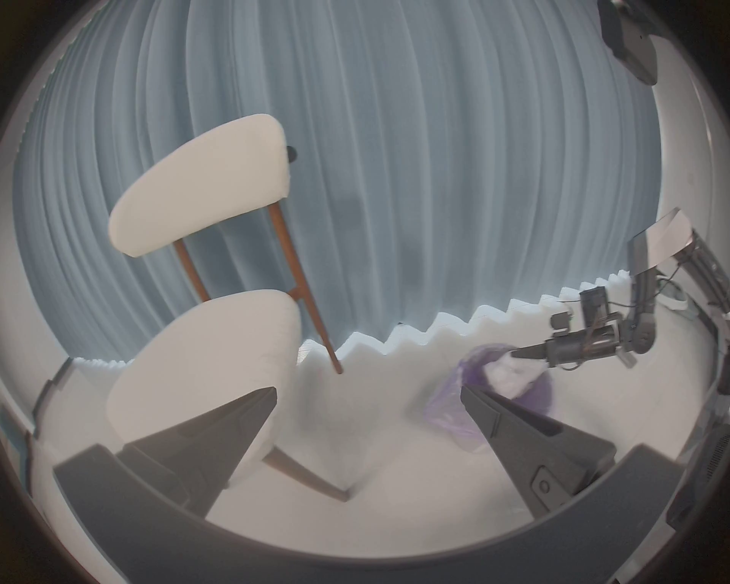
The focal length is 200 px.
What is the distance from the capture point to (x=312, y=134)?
0.44 m

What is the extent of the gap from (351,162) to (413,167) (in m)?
0.17

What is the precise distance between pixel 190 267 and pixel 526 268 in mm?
1250

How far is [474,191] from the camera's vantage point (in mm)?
524

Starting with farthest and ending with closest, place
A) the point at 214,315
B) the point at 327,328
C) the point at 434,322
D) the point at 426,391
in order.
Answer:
the point at 434,322 > the point at 327,328 > the point at 426,391 > the point at 214,315

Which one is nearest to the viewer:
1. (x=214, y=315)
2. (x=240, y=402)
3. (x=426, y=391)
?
(x=240, y=402)

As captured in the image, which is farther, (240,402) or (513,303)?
(513,303)

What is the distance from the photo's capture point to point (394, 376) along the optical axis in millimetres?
666

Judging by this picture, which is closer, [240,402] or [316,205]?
[240,402]

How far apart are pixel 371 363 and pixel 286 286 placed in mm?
431

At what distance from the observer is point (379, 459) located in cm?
43.7

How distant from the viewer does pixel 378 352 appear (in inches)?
30.25

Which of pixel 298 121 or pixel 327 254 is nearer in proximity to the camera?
pixel 298 121

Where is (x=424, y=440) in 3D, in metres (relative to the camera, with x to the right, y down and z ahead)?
(0.167, 0.421, 0.463)

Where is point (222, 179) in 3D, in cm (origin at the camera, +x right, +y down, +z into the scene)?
(-25.7, -20.3, 27.4)

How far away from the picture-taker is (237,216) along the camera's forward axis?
1.591 feet

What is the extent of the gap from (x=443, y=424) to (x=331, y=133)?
2.410 ft

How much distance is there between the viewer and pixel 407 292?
0.73 meters

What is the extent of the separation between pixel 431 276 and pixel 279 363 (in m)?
0.54

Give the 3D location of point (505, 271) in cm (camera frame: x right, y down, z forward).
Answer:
(58.7, -8.6, 71.2)

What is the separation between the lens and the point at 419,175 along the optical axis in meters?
0.48

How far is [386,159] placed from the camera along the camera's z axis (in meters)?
0.51

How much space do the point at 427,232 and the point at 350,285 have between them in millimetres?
321
